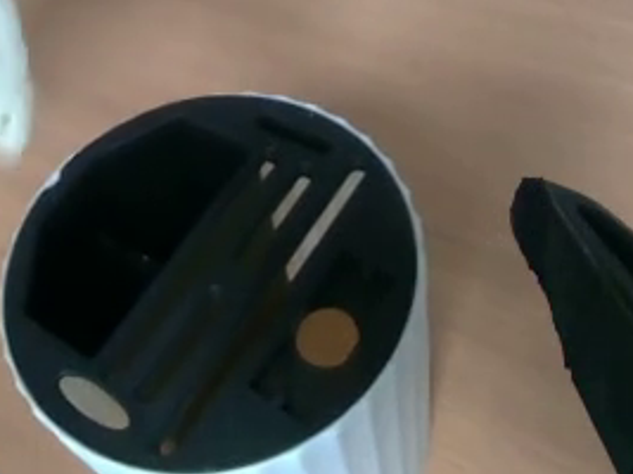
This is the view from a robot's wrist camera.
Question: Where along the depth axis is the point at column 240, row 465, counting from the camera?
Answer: Somewhere near 23.0 cm.

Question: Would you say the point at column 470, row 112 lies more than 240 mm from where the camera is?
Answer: Yes

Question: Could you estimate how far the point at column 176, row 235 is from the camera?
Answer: Looks like 28.2 cm.

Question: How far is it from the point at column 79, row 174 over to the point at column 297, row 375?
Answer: Approximately 11.5 cm.

